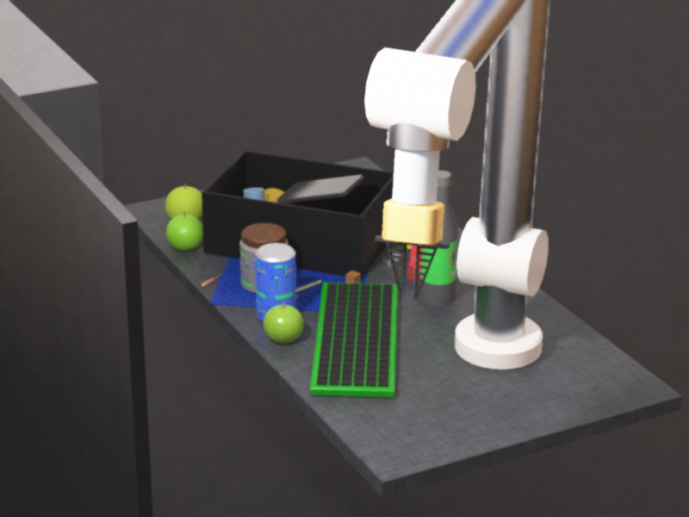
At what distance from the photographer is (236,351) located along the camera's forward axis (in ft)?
13.84

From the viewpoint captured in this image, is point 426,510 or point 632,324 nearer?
point 426,510

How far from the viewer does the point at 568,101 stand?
5.67 meters

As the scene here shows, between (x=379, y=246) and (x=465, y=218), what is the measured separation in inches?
67.79

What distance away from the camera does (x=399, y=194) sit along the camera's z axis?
237.9cm

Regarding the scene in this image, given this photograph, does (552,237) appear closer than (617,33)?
Yes

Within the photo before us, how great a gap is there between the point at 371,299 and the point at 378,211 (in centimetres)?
20.4

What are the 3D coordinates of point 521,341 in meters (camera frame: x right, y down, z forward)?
(0.283, 0.133, 2.849)

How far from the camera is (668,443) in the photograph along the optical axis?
3.87 m

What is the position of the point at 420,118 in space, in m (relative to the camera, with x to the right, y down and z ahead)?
(0.100, -0.183, 2.328)

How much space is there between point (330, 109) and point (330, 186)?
2450 millimetres

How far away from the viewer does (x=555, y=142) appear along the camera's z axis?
17.607ft

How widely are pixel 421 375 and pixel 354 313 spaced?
20.1 cm

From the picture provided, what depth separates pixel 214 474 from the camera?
3752 mm

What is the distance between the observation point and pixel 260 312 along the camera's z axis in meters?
2.96

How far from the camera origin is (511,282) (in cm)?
277.5

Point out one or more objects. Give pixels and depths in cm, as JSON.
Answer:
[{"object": "can", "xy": [275, 277], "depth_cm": 292.1}, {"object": "phone", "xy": [320, 189], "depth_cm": 317.1}]

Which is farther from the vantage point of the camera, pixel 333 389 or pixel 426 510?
pixel 426 510
